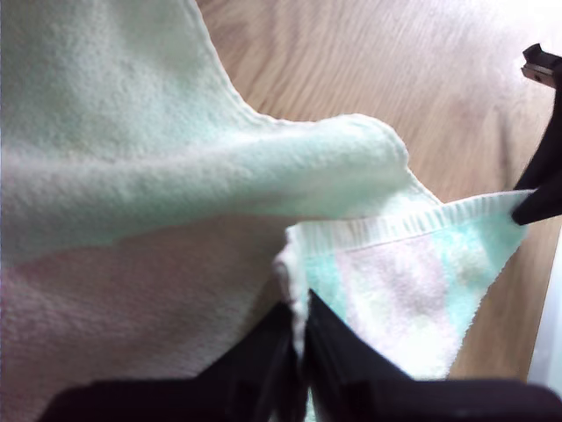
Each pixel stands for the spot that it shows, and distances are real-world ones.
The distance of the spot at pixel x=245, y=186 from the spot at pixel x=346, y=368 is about 7.2 cm.
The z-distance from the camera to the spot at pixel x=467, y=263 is 21.4 cm.
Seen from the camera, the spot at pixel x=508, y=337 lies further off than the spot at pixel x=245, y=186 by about 12.8 cm.
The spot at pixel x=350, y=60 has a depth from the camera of 20.4 cm.
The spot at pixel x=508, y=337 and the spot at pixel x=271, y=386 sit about 23.8 cm from each other.
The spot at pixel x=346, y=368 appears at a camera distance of 8.2 cm.
